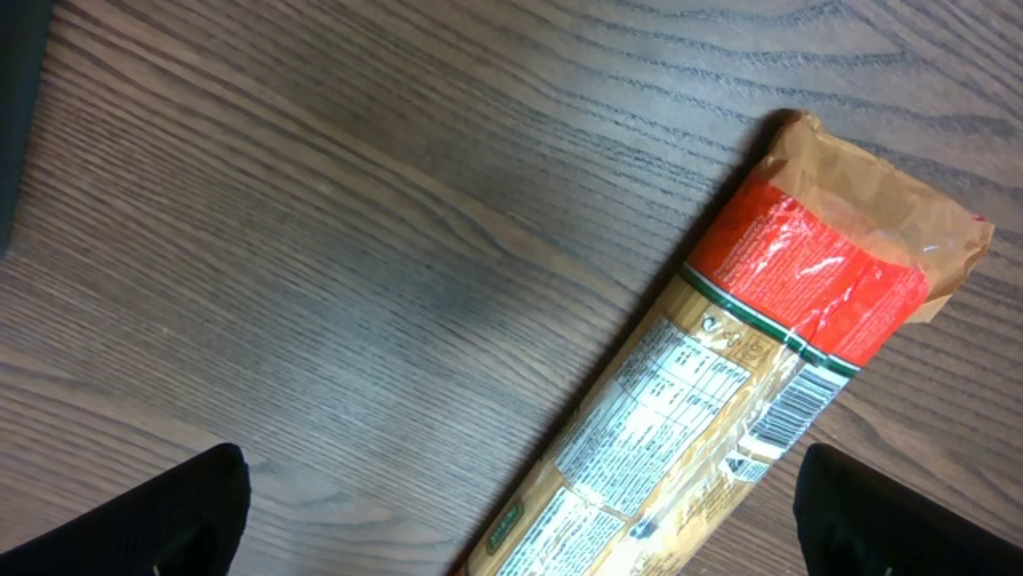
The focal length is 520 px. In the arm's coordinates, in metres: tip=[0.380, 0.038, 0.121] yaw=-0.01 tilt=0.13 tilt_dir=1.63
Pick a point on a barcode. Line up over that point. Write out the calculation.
Barcode: pixel (808, 394)
Spot straight below the gripper: (513, 269)
Gap right in the image ≈ 0.116 m
Gap up in the image ≈ -0.040 m
Image right, in the arm's axes = (cos(yaw), sin(yaw)) = (cos(-0.01), sin(-0.01)) = (1.000, -0.010)
Image up, in the arm's axes = (-sin(yaw), cos(yaw)) = (0.010, 1.000)
Move = gap right * image right + gap up * image up = 0.116 * (1.000, -0.010) + (-0.040) * (0.010, 1.000) = (0.116, -0.041) m
Target = tip + move = (0.380, 0.038) + (0.116, -0.041) = (0.496, -0.003) m
Length of the move = sqrt(0.116^2 + (-0.041)^2) = 0.123 m
Lined up before moving (within 0.02 m)? 0.123 >= 0.02, so no
